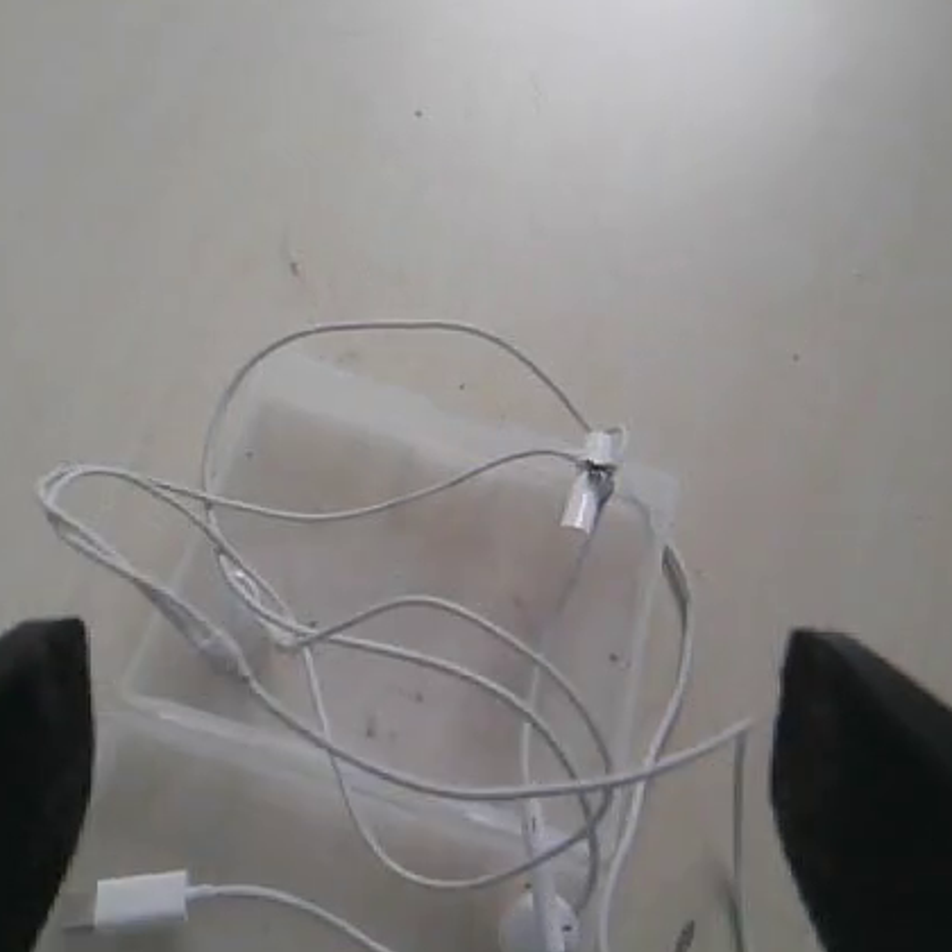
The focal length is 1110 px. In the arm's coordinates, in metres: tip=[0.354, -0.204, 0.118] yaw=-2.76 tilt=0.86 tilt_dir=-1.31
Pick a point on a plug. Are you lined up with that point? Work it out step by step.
Plug: pixel (143, 901)
Going straight down, the gripper lands at: (353, 863)
Gap right in the image ≈ -0.043 m
Gap up in the image ≈ -0.008 m
Image right, in the arm's axes = (cos(yaw), sin(yaw)) = (cos(-2.76), sin(-2.76)) = (-0.928, -0.372)
Image up, in the arm's axes = (-sin(yaw), cos(yaw)) = (0.372, -0.928)
Move = gap right × image right + gap up × image up = -0.043 × (-0.928, -0.372) + (-0.008) × (0.372, -0.928) = (0.037, 0.023) m
Target = tip + move = (0.354, -0.204) + (0.037, 0.023) = (0.391, -0.181) m
Length of the move = √(0.037² + 0.023²) = 0.044 m
Lined up (within 0.02 m)? 0.044 ≥ 0.02, so no
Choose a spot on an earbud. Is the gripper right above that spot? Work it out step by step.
Earbud: pixel (545, 930)
Going straight down, the gripper lands at: (353, 863)
Gap right in the image ≈ 0.040 m
Gap up in the image ≈ -0.012 m
Image right, in the arm's axes = (cos(yaw), sin(yaw)) = (cos(-2.76), sin(-2.76)) = (-0.928, -0.372)
Image up, in the arm's axes = (-sin(yaw), cos(yaw)) = (0.372, -0.928)
Move = gap right × image right + gap up × image up = 0.040 × (-0.928, -0.372) + (-0.012) × (0.372, -0.928) = (-0.042, -0.004) m
Target = tip + move = (0.354, -0.204) + (-0.042, -0.004) = (0.312, -0.208) m
Length of the move = √((-0.042)² + (-0.004)²) = 0.042 m
Lined up (within 0.02 m)? 0.042 ≥ 0.02, so no
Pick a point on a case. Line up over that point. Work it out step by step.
Case: pixel (465, 527)
Going straight down, the gripper lands at: (353, 863)
Gap right in the image ≈ 0.025 m
Gap up in the image ≈ 0.079 m
Image right, in the arm's axes = (cos(yaw), sin(yaw)) = (cos(-2.76), sin(-2.76)) = (-0.928, -0.372)
Image up, in the arm's axes = (-sin(yaw), cos(yaw)) = (0.372, -0.928)
Move = gap right × image right + gap up × image up = 0.025 × (-0.928, -0.372) + 0.079 × (0.372, -0.928) = (0.006, -0.083) m
Target = tip + move = (0.354, -0.204) + (0.006, -0.083) = (0.360, -0.287) m
Length of the move = √(0.006² + (-0.083)²) = 0.083 m
Lined up before moving (within 0.02 m)? 0.083 ≥ 0.02, so no
